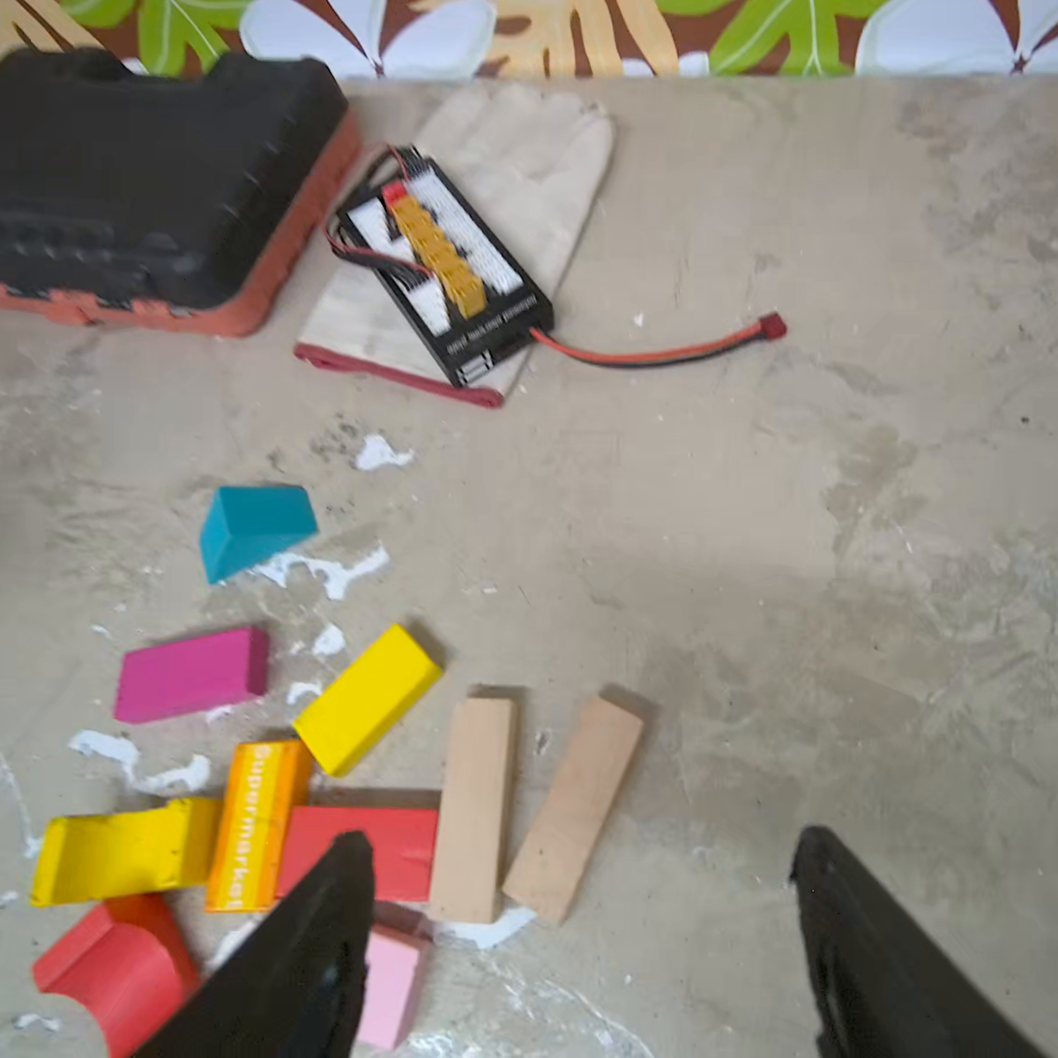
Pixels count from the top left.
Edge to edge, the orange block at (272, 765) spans 2.7 cm.
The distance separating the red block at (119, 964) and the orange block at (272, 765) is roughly 7.7 cm.
